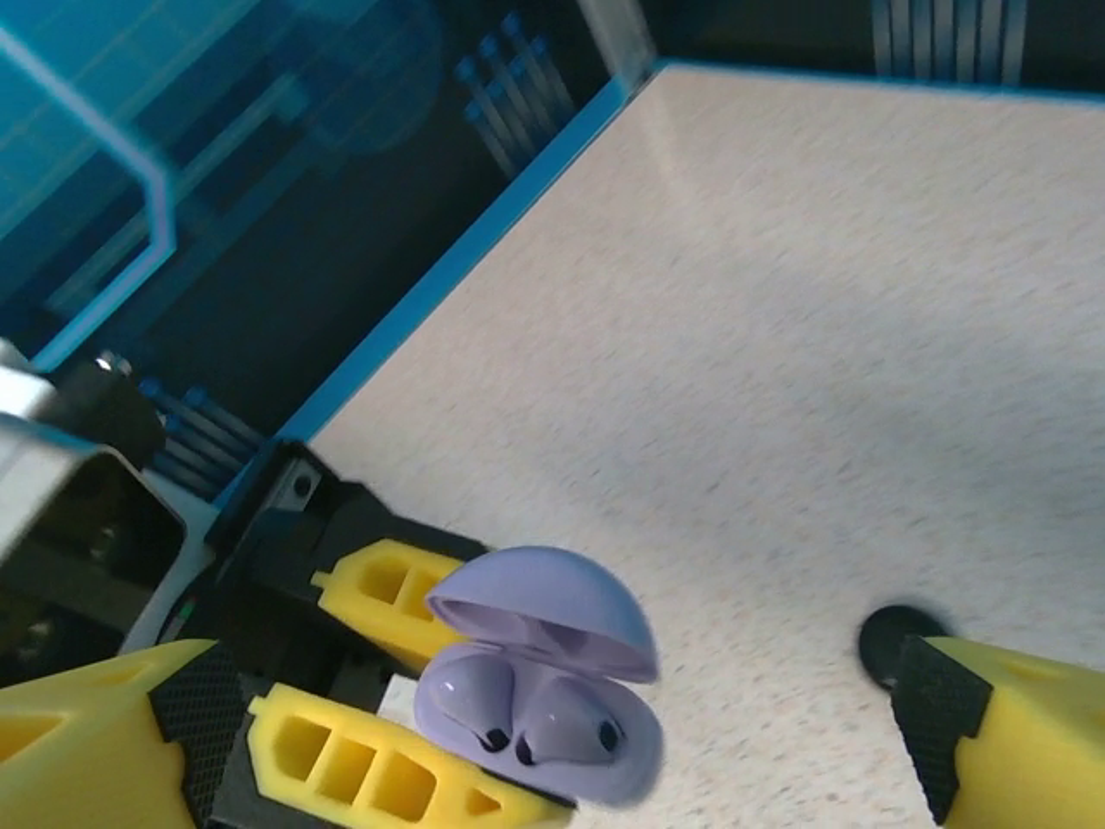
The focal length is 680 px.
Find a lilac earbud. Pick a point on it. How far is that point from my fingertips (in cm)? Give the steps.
Where the fingertips would meet: at (565, 672), depth ≈ 9.3 cm
Lilac earbud: at (565, 726), depth ≈ 11.5 cm
Forward = object depth - fingertip depth = 11.5 - 9.3 = 2.2 cm
Right of the fingertips ≈ 0.0 cm
Down from the fingertips ≈ 1.8 cm
Total distance = sqrt(forward^2 + right^2 + down^2) = sqrt(2.2^2 + 0.0^2 + 1.8^2) = 2.8 cm
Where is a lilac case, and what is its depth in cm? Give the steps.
Location: (539, 608)
Edge pixels: (531, 787), (560, 550)
Apparent size = sqrt((560 - 531)^2 + (787 - 550)^2) = 239 px
Real size ≈ 4.1 cm
Depth = focal length * real size / apparent size = 680 * 4.1 / 239 = 11.7 cm
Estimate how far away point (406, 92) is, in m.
0.701
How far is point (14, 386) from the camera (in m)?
0.122
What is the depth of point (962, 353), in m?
0.441
